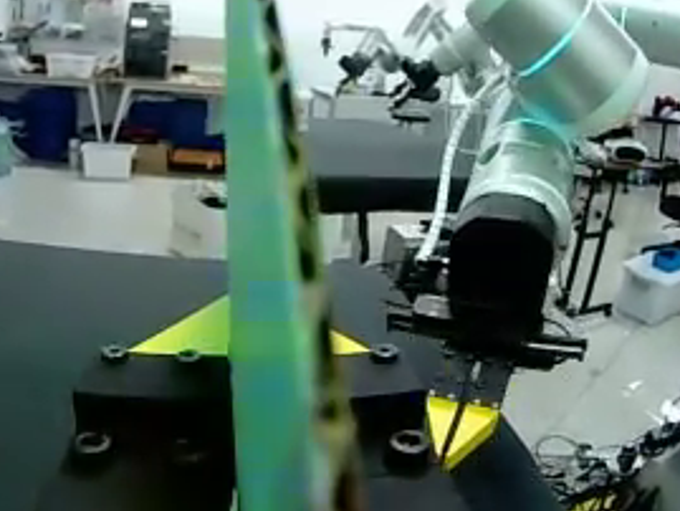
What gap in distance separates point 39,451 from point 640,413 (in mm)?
1919

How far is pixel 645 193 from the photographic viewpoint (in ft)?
16.17

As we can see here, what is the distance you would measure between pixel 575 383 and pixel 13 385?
1.92 metres

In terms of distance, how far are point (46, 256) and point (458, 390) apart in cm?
57.8

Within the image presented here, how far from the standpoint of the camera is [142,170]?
4.00 m

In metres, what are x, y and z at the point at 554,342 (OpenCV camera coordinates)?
(0.141, 0.064, 0.331)

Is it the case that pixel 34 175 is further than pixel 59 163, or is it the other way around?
pixel 59 163

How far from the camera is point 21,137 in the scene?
3.82 m

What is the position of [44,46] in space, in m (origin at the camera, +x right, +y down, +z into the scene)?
(-2.596, -1.737, 3.900)

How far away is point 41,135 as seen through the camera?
3.84m

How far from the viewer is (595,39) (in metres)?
0.39

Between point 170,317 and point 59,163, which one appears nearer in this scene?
point 170,317

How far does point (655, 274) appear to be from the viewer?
7.479 feet

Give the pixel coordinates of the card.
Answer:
[284, 271]

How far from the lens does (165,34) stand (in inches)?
151.28

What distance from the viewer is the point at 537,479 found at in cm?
38.4

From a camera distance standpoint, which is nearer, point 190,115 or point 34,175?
point 34,175

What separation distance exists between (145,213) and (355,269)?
270.1cm
